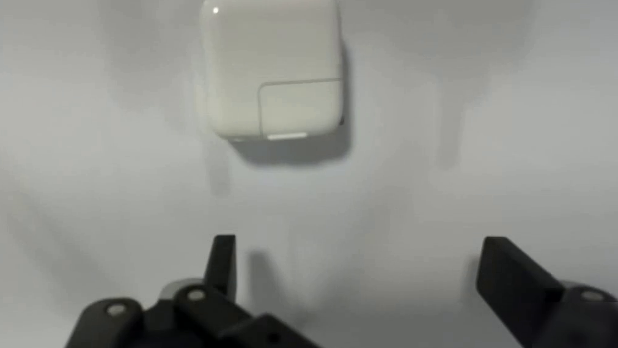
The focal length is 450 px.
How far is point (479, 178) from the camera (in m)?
0.195
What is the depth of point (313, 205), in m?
0.190
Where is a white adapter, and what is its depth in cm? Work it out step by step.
Location: (269, 32)
Edge pixels: (205, 69), (342, 61)
Apparent span = sqrt((342 - 205)^2 + (69 - 61)^2) = 137 px
True span ≈ 4.5 cm
Depth = focal length * true span / apparent span = 450 * 4.5 / 137 = 14.8 cm
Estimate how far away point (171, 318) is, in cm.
11.3
